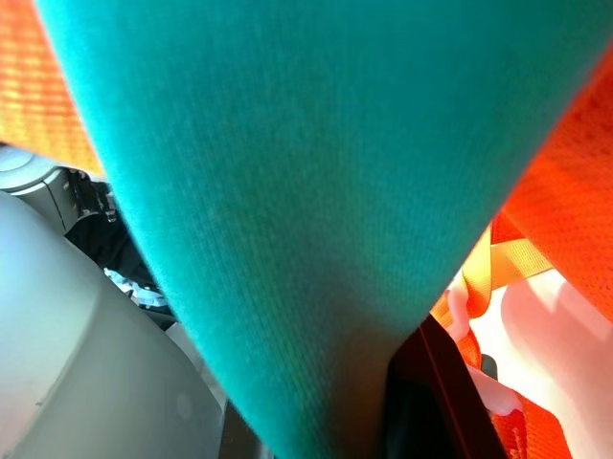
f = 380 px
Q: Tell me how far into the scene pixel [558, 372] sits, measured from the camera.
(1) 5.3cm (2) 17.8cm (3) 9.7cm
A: 2
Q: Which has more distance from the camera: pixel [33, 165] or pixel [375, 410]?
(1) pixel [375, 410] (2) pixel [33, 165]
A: 2
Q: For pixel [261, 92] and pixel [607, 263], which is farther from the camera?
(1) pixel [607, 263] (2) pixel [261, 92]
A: 1
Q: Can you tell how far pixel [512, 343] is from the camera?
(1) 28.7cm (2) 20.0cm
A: 2
